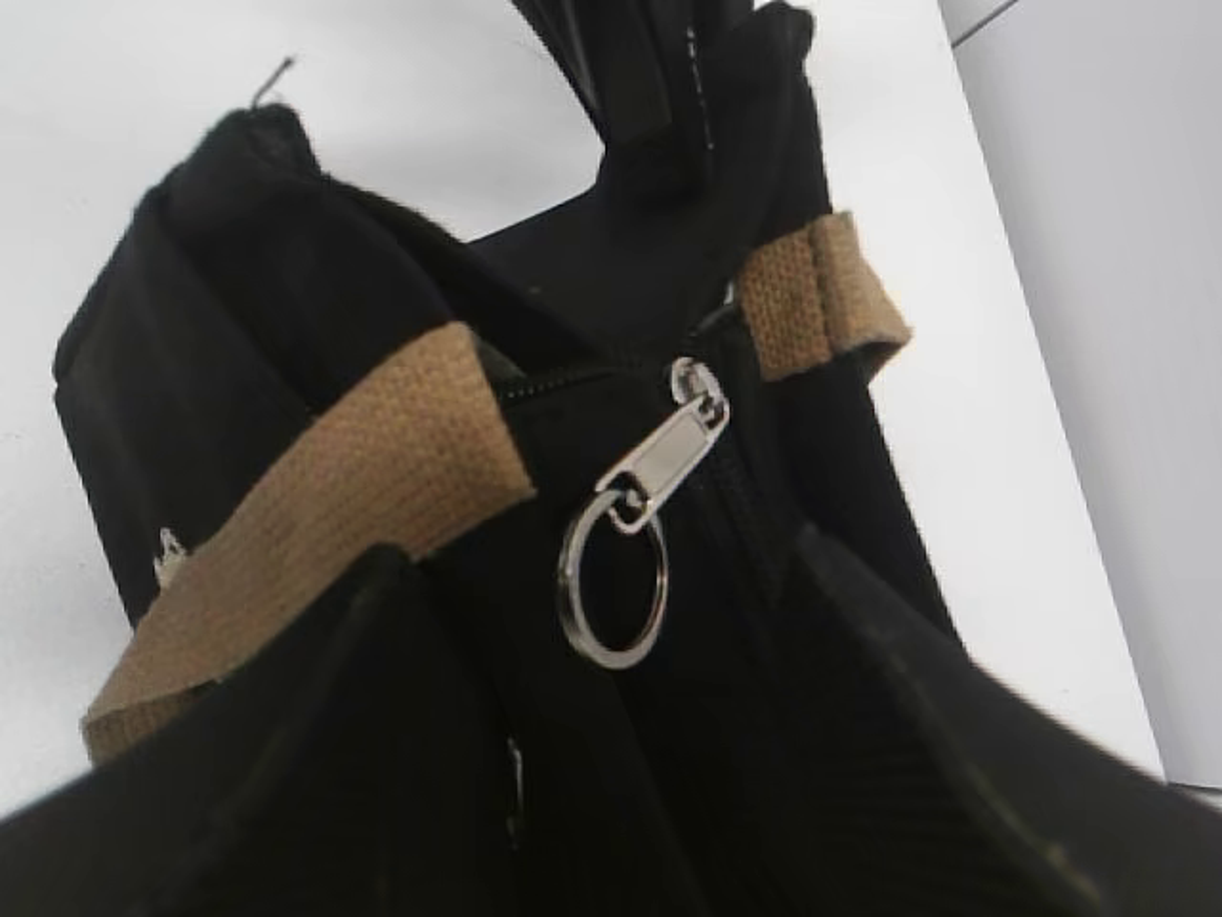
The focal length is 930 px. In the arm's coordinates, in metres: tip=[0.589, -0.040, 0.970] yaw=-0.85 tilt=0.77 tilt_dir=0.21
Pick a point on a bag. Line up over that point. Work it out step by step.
Bag: at (527, 587)
Where the gripper would land: (590, 620)
Gap right in the image ≈ -0.008 m
Gap up in the image ≈ 0.004 m
Image right, in the arm's axes = (cos(yaw), sin(yaw)) = (cos(-0.85), sin(-0.85)) = (0.660, -0.751)
Image up, in the arm's axes = (-sin(yaw), cos(yaw)) = (0.751, 0.660)
Move = gap right × image right + gap up × image up = -0.008 × (0.660, -0.751) + 0.004 × (0.751, 0.660) = (-0.002, 0.009) m
Target = tip + move = (0.589, -0.040) + (-0.002, 0.009) = (0.587, -0.031) m
Distance to move = √((-0.002)² + 0.009²) = 0.009 m
Lined up already (within 0.02 m)? 0.009 < 0.02, so yes
